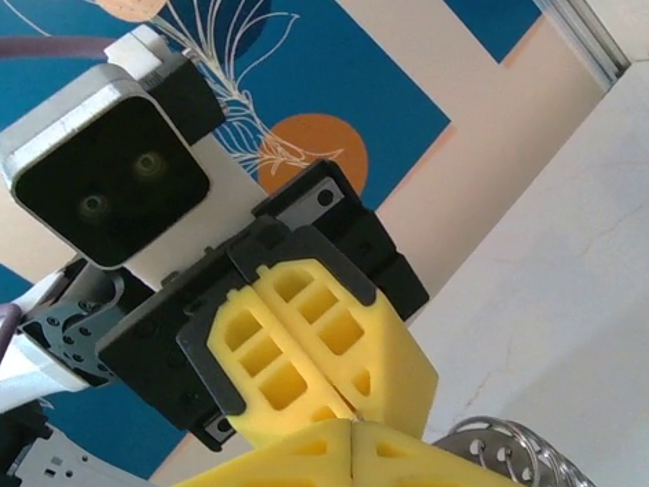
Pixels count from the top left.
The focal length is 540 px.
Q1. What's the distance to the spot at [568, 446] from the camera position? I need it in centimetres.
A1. 45.7

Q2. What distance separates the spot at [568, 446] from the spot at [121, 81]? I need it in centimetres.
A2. 46.6

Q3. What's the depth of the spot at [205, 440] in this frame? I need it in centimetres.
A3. 20.1

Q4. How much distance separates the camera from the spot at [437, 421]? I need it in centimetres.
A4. 60.2

